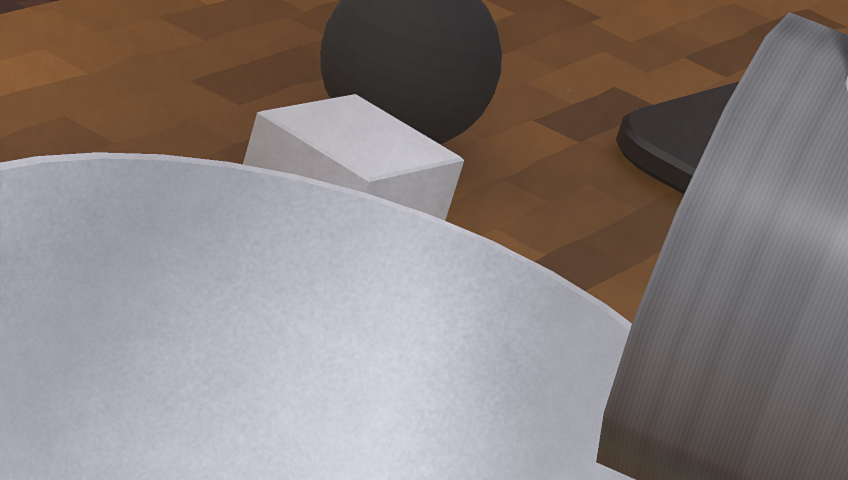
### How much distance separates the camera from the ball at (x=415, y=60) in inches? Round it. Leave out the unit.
29

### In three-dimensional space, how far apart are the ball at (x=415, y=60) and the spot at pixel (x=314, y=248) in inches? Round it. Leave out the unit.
7

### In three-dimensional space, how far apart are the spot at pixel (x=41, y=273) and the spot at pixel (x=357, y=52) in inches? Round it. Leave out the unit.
8

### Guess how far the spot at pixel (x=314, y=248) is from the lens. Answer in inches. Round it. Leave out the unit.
22

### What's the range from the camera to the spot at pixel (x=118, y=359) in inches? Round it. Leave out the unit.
22

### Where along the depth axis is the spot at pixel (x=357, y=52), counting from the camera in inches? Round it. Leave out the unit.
29

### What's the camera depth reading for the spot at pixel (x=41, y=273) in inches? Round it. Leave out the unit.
21

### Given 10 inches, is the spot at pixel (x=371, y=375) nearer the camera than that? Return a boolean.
False

